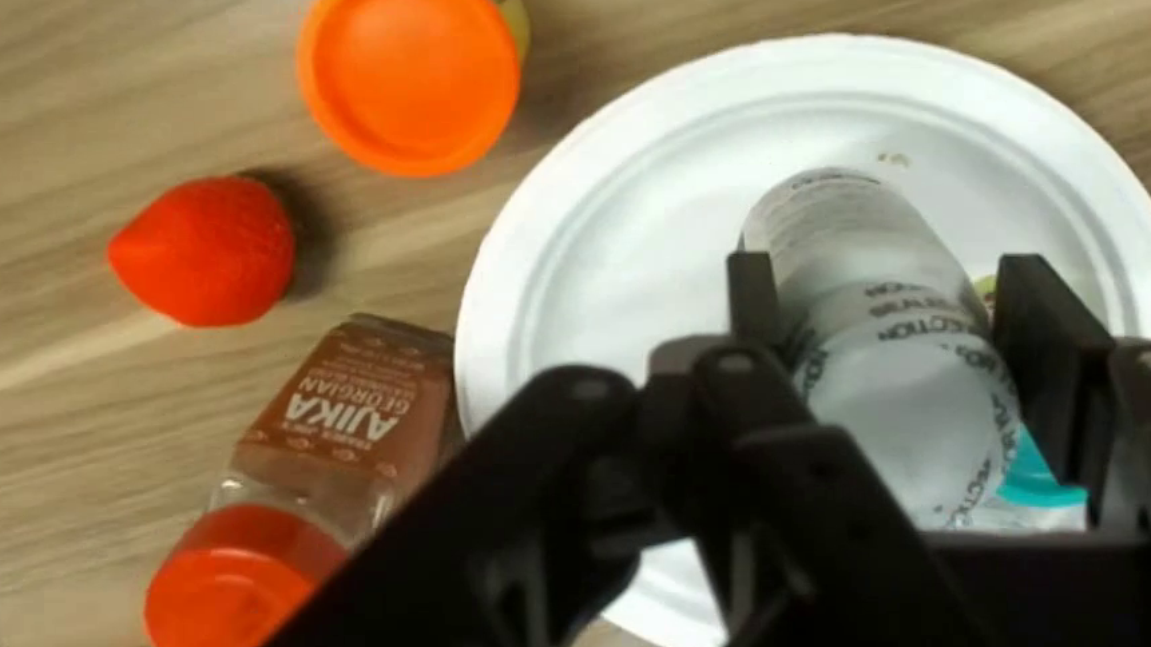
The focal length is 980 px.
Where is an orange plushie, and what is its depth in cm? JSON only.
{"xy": [202, 251], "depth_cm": 26.2}
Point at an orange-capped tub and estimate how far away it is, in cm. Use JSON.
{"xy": [412, 67], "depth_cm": 23.1}
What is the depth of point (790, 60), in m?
0.259
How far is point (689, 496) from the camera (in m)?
0.119
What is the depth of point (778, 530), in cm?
8.9
